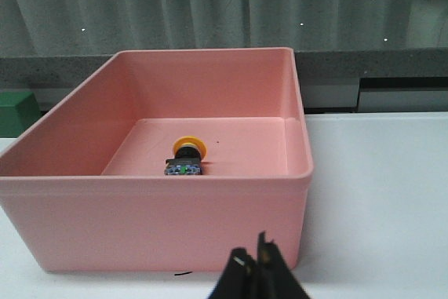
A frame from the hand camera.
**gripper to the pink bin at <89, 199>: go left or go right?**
Left.

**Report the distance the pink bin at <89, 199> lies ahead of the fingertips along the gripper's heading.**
15.2 centimeters.

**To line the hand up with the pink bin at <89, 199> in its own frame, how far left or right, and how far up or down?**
11.7 centimeters to the left; 4.5 centimeters down.

